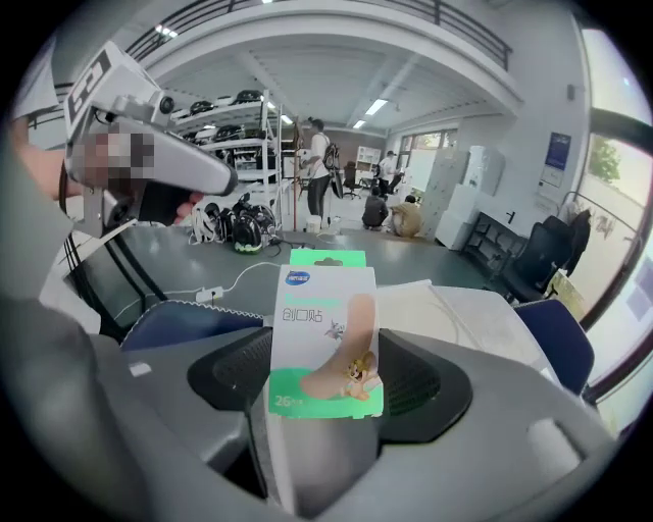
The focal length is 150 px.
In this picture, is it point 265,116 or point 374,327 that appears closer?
point 374,327

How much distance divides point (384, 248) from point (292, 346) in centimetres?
198.8

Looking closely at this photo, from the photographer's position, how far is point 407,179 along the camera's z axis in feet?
12.352

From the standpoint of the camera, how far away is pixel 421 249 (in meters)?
2.003

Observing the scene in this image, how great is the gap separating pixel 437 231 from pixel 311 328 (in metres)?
3.032

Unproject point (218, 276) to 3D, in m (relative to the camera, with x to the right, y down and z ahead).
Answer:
(-0.974, 0.204, 1.207)

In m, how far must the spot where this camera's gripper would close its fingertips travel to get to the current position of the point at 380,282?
1.410

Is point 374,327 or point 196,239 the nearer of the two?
point 374,327

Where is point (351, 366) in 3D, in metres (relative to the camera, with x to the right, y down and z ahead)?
(0.014, 0.064, 0.076)

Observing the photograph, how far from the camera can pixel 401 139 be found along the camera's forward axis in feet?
14.336

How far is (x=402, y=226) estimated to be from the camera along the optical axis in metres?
2.509

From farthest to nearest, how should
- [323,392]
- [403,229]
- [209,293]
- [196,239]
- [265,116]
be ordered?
[403,229], [196,239], [265,116], [209,293], [323,392]

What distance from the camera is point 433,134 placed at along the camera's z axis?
118.09 inches

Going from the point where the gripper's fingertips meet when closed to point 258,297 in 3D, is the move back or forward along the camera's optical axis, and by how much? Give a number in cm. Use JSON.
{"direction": "forward", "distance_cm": 100.7}

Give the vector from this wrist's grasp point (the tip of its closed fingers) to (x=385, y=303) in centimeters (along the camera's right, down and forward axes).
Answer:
(8.2, 1.1, 8.1)

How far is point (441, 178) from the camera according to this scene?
227.2 centimetres

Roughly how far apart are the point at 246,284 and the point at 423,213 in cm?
336.0

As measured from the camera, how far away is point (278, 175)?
2.221 meters

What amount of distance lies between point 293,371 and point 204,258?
5.957ft

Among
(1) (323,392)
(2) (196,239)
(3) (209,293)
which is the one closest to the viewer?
(1) (323,392)

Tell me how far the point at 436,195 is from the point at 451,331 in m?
3.207

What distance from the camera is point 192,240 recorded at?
5.201ft

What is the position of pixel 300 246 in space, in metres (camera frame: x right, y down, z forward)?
(-0.305, -0.091, 1.728)

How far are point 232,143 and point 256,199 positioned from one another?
0.761 metres

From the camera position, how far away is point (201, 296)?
100.1cm

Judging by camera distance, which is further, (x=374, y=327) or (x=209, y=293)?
(x=209, y=293)

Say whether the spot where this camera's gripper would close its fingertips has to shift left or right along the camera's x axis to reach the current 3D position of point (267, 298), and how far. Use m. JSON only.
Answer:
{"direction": "left", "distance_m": 0.452}
